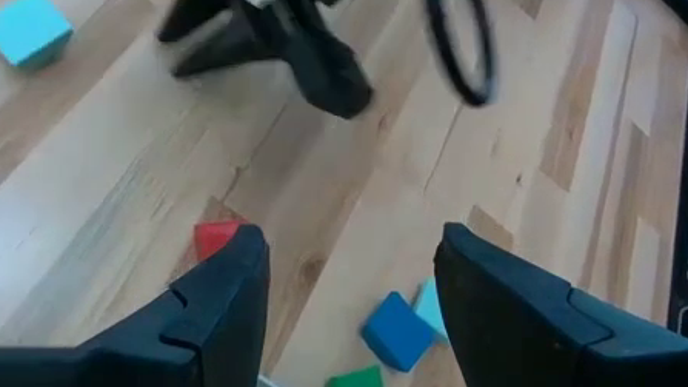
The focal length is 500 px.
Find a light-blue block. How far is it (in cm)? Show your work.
Location: (28, 30)
Endpoints: (0, 52), (57, 11)
Apparent span = sqrt((57 - 0)**2 + (52 - 11)**2) = 70 px
True span ~ 3.7 cm
Depth = focal length * true span / apparent span = 500 * 3.7 / 70 = 26.4 cm
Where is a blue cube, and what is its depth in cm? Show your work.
Location: (397, 335)
Endpoints: (374, 311), (420, 357)
Apparent span = sqrt((420 - 374)**2 + (357 - 311)**2) = 65 px
True span ~ 3.9 cm
Depth = focal length * true span / apparent span = 500 * 3.9 / 65 = 30.0 cm
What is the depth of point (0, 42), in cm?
25.7
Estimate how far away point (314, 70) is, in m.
0.226
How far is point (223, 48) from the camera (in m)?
0.276
